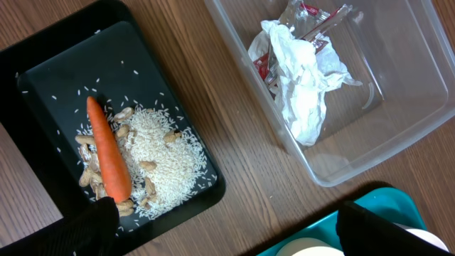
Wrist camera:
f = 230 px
Query: The direction from the carrot at (112, 166) to the black tray at (55, 63) in the image: down or up?
Result: up
Query: Right or left — which way should the gripper go to back away from the black tray at (55, 63)?
Result: right
Query: On which side of the gripper does the carrot at (112, 166) appear in the picture, right or left?
Result: left
